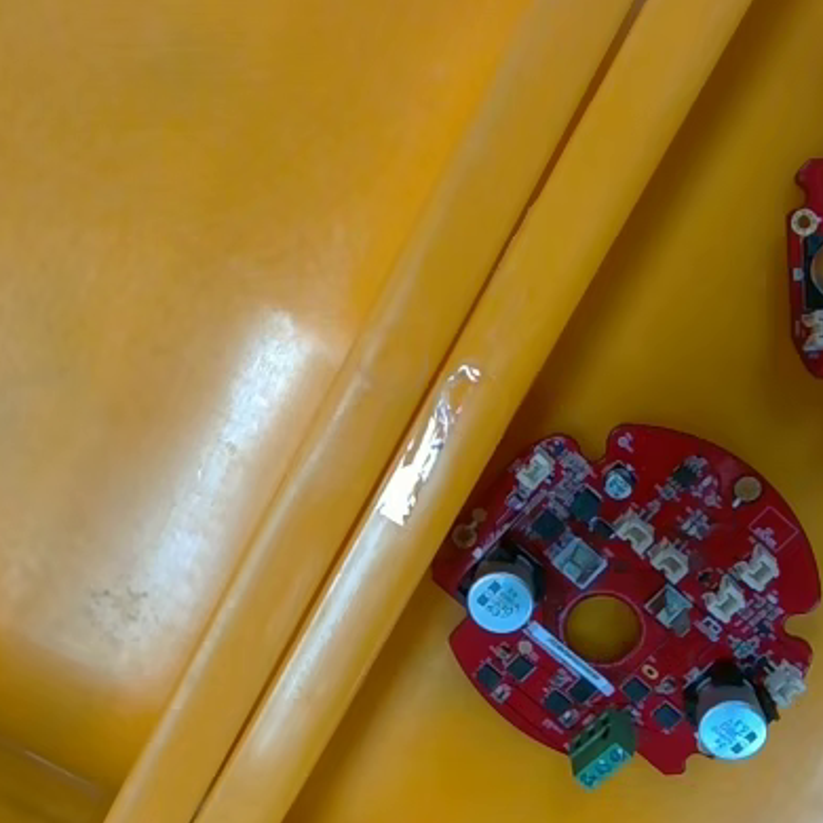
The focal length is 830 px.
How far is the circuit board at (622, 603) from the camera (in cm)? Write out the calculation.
Physical size ~ 9.1 cm
Opposite edges: (489, 703), (776, 490)
Size in pixels = sqrt((776 - 489)**2 + (703 - 490)**2) = 357 px
Distance from the camera = focal length * physical size / size in pixels = 830 * 9.1 / 357 = 21.2 cm
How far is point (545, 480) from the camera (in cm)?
20.2
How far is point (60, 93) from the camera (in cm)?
20.2
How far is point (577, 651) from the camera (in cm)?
21.6
